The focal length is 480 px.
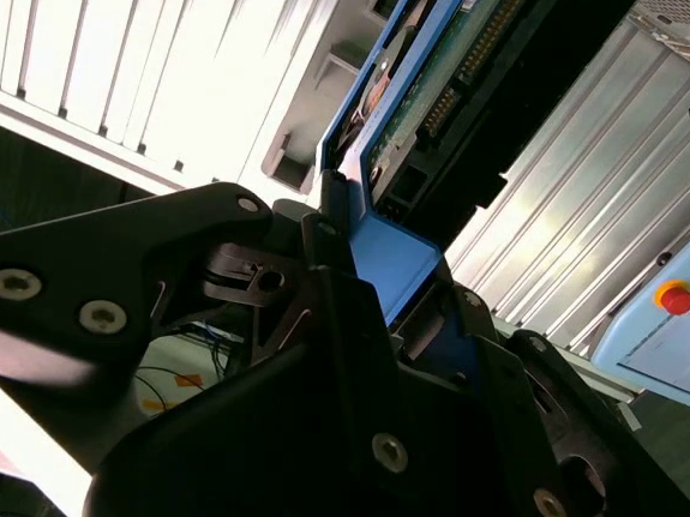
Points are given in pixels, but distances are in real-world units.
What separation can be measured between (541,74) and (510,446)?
0.086 m

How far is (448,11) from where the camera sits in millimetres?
138

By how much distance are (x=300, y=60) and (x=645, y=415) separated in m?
2.041

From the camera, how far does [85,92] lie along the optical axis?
1.473 ft

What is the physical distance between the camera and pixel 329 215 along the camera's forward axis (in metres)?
0.134

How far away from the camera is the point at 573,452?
10.3 cm

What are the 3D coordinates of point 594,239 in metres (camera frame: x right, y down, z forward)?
(0.276, -0.021, 0.525)

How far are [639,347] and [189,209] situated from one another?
23.67 inches

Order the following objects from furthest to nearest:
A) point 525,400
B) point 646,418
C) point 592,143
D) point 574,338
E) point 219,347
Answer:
point 646,418 → point 219,347 → point 574,338 → point 592,143 → point 525,400

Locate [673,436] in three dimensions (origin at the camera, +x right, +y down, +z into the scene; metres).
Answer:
(1.337, 0.723, 1.926)

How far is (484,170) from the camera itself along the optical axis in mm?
127

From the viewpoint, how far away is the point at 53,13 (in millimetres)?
414

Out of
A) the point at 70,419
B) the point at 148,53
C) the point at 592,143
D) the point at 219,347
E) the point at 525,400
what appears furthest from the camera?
the point at 219,347

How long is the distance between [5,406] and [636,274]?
619mm

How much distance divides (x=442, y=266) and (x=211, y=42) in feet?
1.242

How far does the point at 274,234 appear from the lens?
113 mm

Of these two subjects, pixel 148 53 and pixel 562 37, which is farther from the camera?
pixel 148 53

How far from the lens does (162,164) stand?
0.485 m

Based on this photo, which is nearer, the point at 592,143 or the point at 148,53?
the point at 148,53

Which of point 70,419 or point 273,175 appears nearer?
point 70,419

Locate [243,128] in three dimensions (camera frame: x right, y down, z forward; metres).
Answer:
(-0.101, -0.128, 0.466)

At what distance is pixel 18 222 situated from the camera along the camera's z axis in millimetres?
1463

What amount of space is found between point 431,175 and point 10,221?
1.713m
